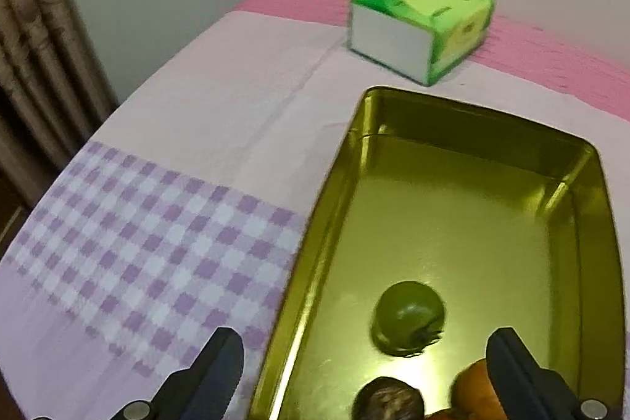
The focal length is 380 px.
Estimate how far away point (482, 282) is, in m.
0.231
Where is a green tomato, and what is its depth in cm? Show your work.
Position in the image: (410, 312)
Endpoints: (400, 356), (417, 282)
Span in the image = √((417 - 400)² + (356 - 282)²) = 76 px
True span ≈ 4.1 cm
Distance from the camera = focal length · true span / span in the image = 380 · 4.1 / 76 = 20.5 cm
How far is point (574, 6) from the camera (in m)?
0.381
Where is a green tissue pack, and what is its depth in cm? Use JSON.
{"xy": [417, 25], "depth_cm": 29.2}
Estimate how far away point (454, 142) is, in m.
0.279
